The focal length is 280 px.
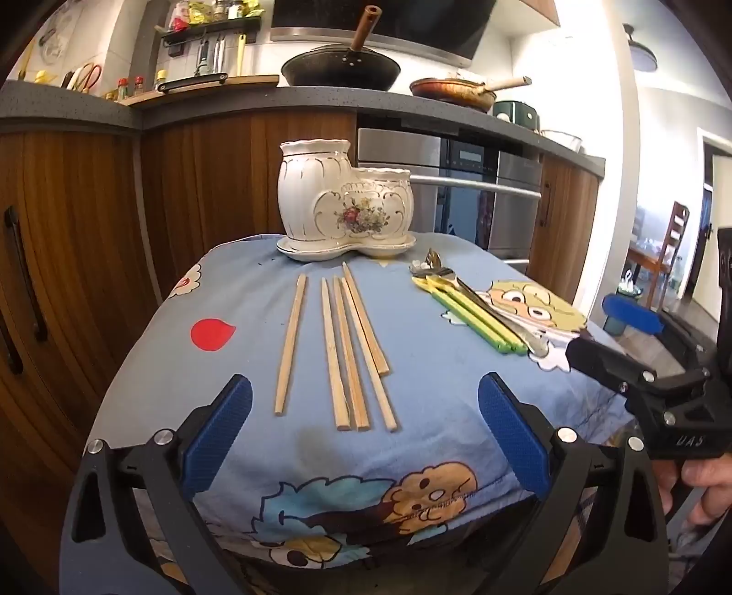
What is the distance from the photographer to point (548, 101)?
87.8cm

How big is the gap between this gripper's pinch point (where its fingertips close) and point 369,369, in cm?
4.2

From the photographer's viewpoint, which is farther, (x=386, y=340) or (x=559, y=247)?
(x=559, y=247)

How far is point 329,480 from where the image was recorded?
0.114 m

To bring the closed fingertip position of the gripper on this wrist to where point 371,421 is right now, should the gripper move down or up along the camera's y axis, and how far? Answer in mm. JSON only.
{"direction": "down", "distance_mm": 28}

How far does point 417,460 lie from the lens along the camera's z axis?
122 millimetres

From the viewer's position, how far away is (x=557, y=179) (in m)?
0.717

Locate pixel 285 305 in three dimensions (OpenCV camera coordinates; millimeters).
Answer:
(-68, 5, 245)

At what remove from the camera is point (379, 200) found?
32.2 centimetres

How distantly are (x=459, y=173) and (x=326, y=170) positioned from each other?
46.8 cm

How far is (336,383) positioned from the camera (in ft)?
0.524

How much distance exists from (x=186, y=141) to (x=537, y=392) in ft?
2.150

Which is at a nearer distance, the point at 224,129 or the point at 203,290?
the point at 203,290

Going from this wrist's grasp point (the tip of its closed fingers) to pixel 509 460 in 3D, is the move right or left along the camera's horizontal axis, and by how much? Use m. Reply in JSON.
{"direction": "right", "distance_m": 0.052}

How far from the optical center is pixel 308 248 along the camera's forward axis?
0.334 meters

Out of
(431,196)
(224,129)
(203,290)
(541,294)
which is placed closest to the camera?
(203,290)

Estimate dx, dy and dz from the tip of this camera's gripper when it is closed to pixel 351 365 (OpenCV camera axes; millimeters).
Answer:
(-7, 7, 45)

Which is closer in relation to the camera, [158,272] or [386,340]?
[386,340]

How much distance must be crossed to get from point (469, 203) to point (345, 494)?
71.5cm

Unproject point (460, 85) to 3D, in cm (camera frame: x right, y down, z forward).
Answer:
(31.9, -70.1, 68.0)

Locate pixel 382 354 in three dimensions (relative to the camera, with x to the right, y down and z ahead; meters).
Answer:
(0.013, 0.036, 0.186)

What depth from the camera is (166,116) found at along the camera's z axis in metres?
0.355

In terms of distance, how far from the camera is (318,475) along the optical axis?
11.4 centimetres

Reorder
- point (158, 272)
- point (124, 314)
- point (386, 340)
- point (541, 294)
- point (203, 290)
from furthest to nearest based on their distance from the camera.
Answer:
point (158, 272), point (124, 314), point (541, 294), point (203, 290), point (386, 340)

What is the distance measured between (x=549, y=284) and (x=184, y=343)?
44.87 inches

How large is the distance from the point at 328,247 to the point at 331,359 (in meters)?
0.189

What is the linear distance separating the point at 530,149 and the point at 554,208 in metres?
0.220
